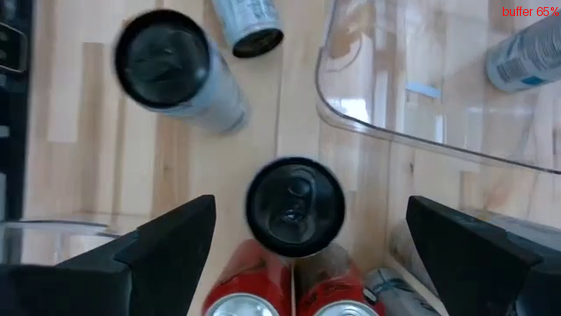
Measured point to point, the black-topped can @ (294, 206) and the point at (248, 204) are 2.5 centimeters apart.
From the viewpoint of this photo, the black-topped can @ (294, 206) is 15.3 centimeters away.
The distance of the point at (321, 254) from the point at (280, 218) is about 12.9 centimeters.
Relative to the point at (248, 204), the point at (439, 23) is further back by 15.0 centimeters.
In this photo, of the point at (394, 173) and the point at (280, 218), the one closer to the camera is the point at (280, 218).
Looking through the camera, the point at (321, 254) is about 26.4 centimeters away.
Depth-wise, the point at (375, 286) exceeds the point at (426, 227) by 17.8 centimeters.
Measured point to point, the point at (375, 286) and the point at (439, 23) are 28.3 centimeters apart.
